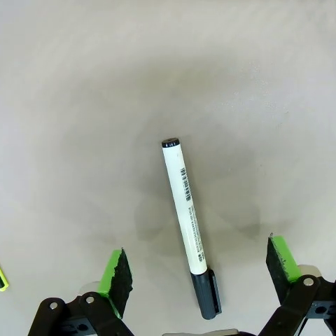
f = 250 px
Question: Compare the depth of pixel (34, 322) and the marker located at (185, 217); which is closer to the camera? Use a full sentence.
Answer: The nearer to the camera, of pixel (34, 322) and the marker located at (185, 217), is pixel (34, 322).

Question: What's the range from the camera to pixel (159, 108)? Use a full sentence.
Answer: The depth at pixel (159, 108) is 14 cm.

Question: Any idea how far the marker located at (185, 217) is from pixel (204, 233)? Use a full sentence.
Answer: As the crow flies, the marker located at (185, 217) to pixel (204, 233) is 2 cm.

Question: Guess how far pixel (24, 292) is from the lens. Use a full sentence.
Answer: Measured from the camera, pixel (24, 292) is 20 cm away.

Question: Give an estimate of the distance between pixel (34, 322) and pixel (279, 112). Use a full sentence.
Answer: A straight line from pixel (34, 322) to pixel (279, 112) would be 16 cm long.

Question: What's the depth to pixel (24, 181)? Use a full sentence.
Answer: Pixel (24, 181) lies at roughly 16 cm from the camera.

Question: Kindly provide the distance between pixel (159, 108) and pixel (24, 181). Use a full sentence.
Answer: The distance separating pixel (159, 108) and pixel (24, 181) is roughly 11 cm.

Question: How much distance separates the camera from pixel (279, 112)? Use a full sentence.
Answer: Pixel (279, 112) appears at a camera distance of 13 cm.

